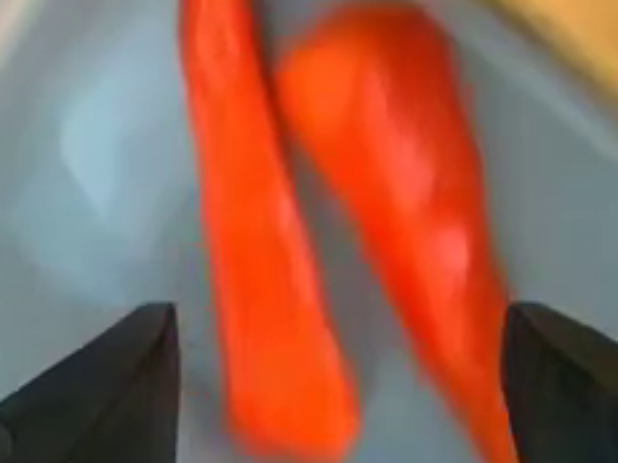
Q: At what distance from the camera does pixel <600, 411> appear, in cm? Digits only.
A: 8.3
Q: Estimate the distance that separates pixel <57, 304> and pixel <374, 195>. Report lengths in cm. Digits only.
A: 9.7
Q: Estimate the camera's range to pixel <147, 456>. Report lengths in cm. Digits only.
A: 8.8
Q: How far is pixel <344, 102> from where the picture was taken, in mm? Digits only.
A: 193
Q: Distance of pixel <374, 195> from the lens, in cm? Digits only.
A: 20.3
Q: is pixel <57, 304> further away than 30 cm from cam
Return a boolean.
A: False
